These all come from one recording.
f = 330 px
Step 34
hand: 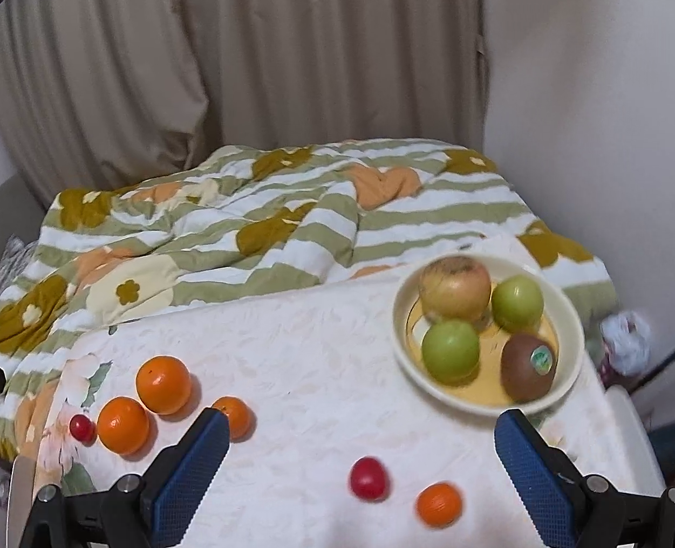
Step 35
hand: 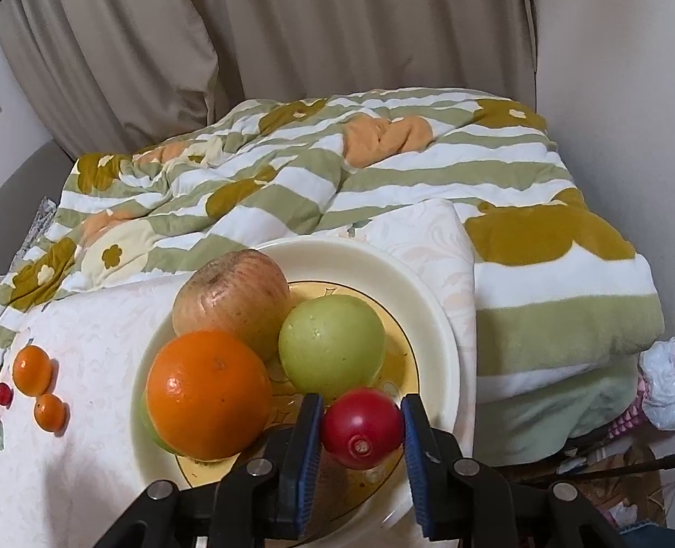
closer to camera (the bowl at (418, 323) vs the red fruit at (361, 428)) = The red fruit
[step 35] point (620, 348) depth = 10.4 inches
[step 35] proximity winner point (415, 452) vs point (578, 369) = Point (415, 452)
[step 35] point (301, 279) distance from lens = 9.1 inches
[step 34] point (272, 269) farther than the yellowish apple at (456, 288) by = 12.7 inches
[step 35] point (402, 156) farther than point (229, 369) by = 22.4 inches
